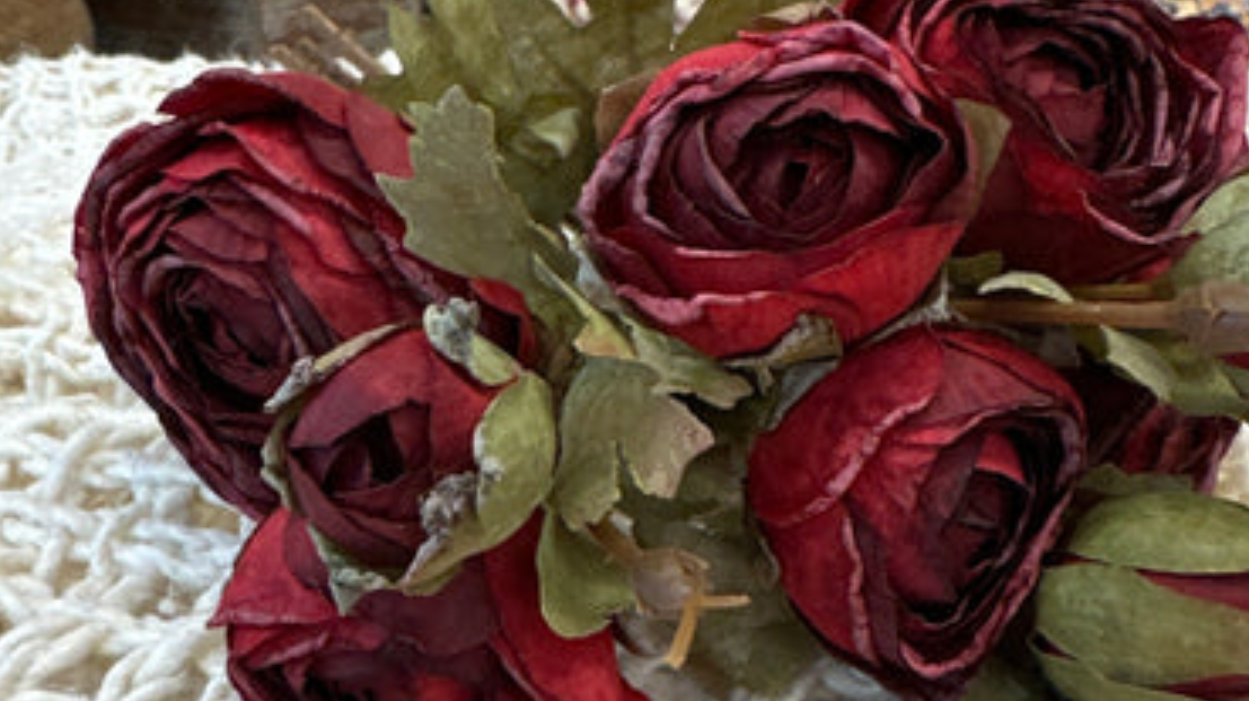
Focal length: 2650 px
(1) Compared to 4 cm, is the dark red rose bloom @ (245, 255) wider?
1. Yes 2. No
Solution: 1
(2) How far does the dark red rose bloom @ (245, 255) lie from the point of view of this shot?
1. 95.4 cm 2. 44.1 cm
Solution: 2
